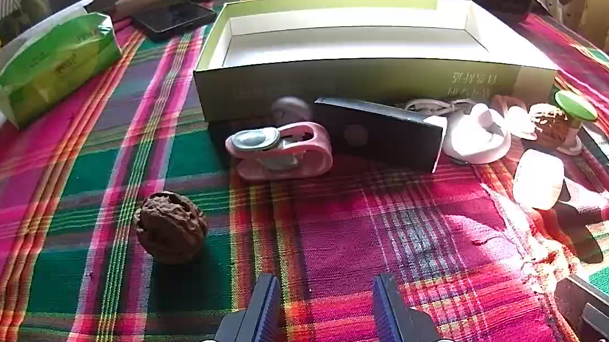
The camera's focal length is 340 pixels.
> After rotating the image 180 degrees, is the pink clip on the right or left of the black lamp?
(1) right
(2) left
1
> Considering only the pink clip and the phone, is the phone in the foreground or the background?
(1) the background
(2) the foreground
1
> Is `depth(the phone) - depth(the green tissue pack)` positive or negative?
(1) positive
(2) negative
1
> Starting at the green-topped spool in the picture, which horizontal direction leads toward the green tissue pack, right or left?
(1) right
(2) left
2
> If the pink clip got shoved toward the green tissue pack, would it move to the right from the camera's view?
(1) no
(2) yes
1
